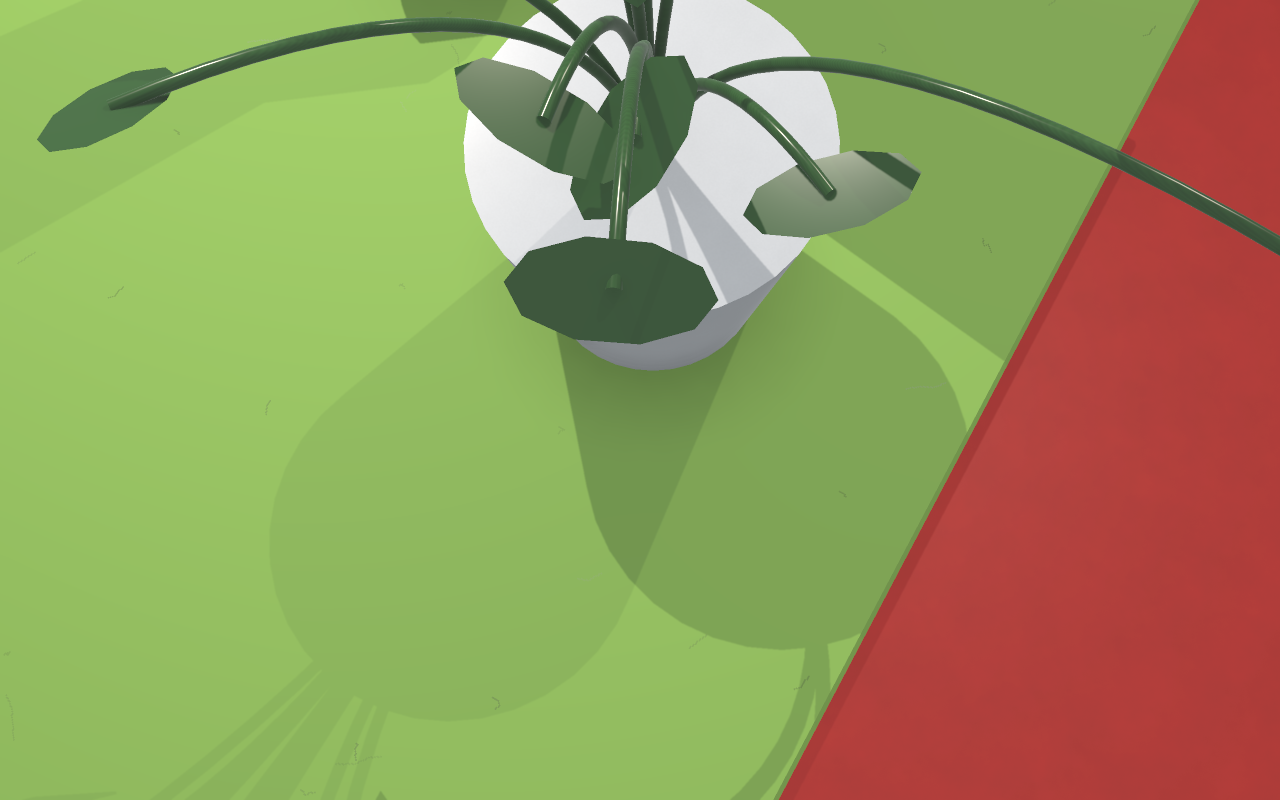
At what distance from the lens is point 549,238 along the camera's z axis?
0.511m

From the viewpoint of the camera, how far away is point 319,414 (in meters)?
0.623

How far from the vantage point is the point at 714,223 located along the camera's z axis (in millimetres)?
512

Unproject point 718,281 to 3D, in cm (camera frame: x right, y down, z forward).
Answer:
(2.8, -4.2, 50.6)

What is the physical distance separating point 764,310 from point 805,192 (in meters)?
0.246

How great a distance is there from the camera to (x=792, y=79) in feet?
1.732

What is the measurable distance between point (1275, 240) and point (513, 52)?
0.296 m

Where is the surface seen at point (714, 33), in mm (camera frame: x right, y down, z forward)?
(28, -137, 534)

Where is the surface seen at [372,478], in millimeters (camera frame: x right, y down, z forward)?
(-115, 34, 614)

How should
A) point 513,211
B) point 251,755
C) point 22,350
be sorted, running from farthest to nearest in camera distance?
1. point 22,350
2. point 251,755
3. point 513,211

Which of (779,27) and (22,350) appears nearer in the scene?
(779,27)

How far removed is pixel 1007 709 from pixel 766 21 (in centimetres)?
111.5

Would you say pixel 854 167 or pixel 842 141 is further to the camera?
pixel 842 141

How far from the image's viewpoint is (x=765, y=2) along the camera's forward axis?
678 millimetres

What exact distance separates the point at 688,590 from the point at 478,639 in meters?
0.090

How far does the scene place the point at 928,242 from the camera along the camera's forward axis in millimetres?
642

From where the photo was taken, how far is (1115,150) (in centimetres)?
34.3

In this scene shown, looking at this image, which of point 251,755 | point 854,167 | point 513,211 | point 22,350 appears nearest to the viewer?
point 854,167

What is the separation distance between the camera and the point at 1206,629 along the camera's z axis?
4.959 feet

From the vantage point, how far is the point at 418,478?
61.4 cm

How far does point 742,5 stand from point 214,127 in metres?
0.268

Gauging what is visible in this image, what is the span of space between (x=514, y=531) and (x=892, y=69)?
296mm

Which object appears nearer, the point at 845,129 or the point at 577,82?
the point at 577,82
